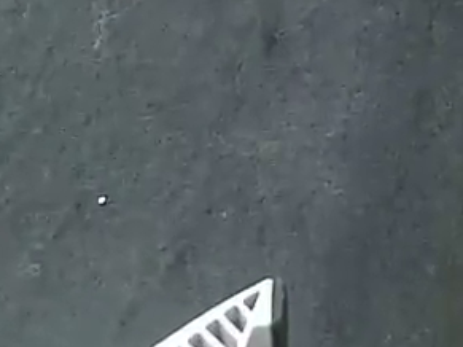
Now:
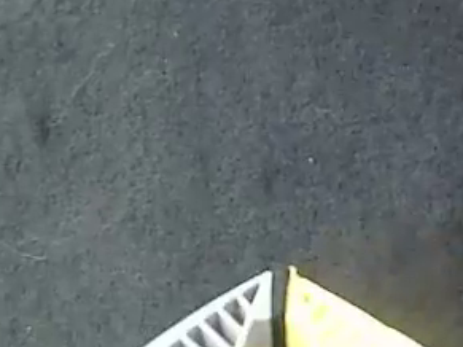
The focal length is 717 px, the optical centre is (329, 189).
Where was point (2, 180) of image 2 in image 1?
[222, 76]
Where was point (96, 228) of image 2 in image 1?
[304, 140]
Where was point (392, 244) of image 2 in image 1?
out of view
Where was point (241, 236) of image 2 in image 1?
[443, 179]
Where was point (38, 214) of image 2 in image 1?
[251, 114]
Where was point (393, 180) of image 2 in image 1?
out of view
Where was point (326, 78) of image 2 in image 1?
out of view
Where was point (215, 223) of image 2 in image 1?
[420, 162]
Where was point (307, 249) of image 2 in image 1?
out of view
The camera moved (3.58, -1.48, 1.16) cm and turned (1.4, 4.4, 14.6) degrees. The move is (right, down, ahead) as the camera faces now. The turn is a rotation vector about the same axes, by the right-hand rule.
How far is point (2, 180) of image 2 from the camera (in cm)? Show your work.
Match in image 1: (222, 76)
Lens distortion: small
With the camera's turn undone = (222, 76) rotated by (-1.4, -4.4, -14.6) degrees = (143, 130)
Shift in x = 143 − 2 = 141 px
Pixels from centre = 143 − 329 = -186 px
Depth = (focal length × move right − pixels from centre × move ahead) ÷ shift = (717 × 3.58 − (-186) × 1.16) ÷ 141 = (2566.86 − (-215.76)) ÷ 141 = 2782.62 ÷ 141 = 19.7 cm
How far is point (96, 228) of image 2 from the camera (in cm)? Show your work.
Match in image 1: (304, 140)
Lens distortion: small
With the camera's turn undone = (304, 140) rotated by (-1.4, -4.4, -14.6) degrees = (240, 172)
Shift in x = 240 − 96 = 144 px
Pixels from centre = 240 − 329 = -89 px
Depth = (focal length × move right − pixels from centre × move ahead) ÷ shift = (717 × 3.58 − (-89) × 1.16) ÷ 144 = (2566.86 − (-103.24)) ÷ 144 = 2670.1 ÷ 144 = 18.5 cm
